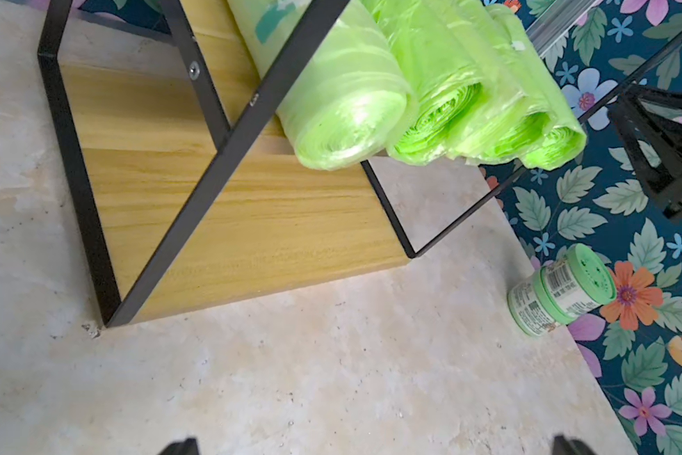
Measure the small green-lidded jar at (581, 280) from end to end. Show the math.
Actual size ≈ 7.8 cm
Opposite edges: (551, 300), (604, 265)
Apparent size = sqrt((604 - 551)^2 + (300 - 265)^2) = 64 px
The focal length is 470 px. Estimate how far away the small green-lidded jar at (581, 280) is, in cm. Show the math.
Depth = focal length * actual size / apparent size = 470 * 7.8 / 64 = 57.3 cm
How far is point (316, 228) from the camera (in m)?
0.425
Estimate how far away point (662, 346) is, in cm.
64.4
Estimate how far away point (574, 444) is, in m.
0.090
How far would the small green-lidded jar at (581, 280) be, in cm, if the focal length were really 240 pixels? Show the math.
Depth = focal length * actual size / apparent size = 240 * 7.8 / 64 = 29.2 cm
